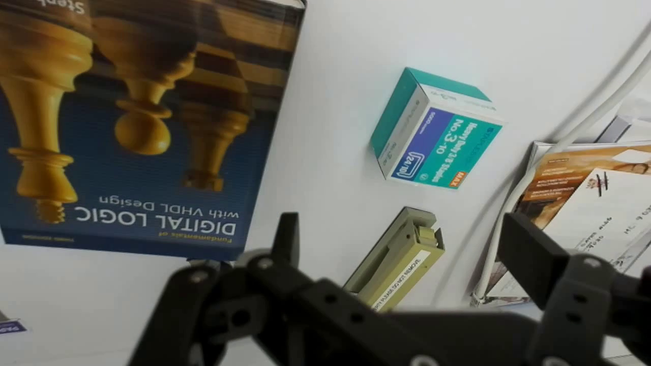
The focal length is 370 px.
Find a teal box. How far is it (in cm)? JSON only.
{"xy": [439, 125], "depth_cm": 26.8}
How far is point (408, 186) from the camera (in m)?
0.388
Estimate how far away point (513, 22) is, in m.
0.289
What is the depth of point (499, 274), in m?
0.488
